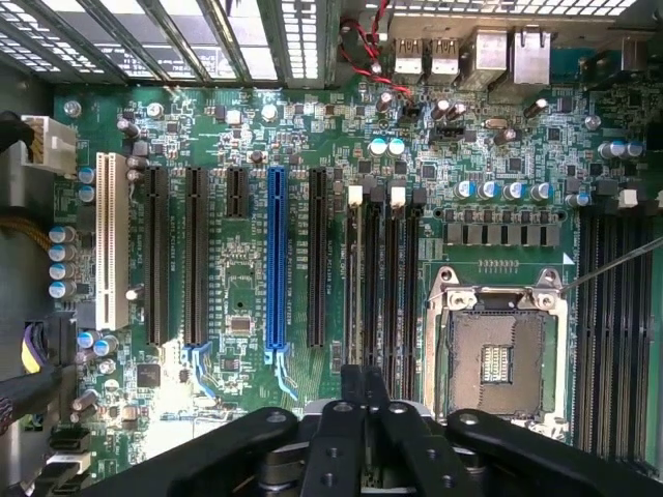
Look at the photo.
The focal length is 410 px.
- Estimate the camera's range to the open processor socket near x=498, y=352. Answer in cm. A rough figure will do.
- 21 cm from the camera.
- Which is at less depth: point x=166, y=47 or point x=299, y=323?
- Point x=166, y=47, I think.
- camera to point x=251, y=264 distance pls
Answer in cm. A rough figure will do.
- Estimated at 21 cm.
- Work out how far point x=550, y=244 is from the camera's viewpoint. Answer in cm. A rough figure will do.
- 21 cm or so.
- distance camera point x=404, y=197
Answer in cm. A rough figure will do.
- Its depth is about 20 cm.
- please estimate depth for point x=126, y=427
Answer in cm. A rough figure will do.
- Around 21 cm.
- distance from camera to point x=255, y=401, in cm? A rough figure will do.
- Roughly 21 cm.
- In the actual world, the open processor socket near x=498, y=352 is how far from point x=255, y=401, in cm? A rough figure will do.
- Looks like 13 cm.
